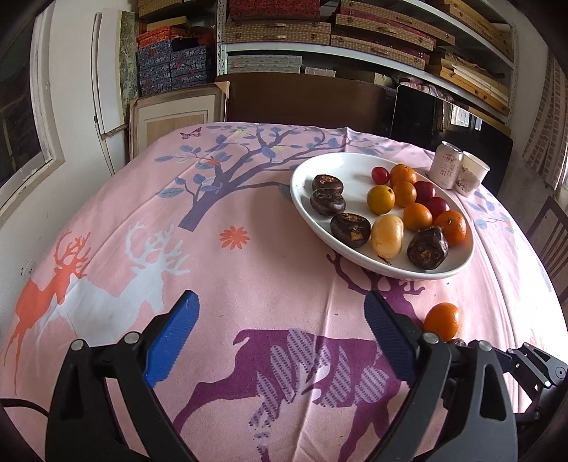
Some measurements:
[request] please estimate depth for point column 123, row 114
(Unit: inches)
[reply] 37.0 in or so.
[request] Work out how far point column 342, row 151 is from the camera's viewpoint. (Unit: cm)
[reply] About 41.9 cm from the camera.
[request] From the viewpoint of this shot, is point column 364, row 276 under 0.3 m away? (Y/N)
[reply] Y
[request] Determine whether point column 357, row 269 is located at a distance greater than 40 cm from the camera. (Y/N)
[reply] N
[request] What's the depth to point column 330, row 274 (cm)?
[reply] Looks like 19.7 cm.
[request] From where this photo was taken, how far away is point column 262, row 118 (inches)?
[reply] About 39.9 in from the camera.
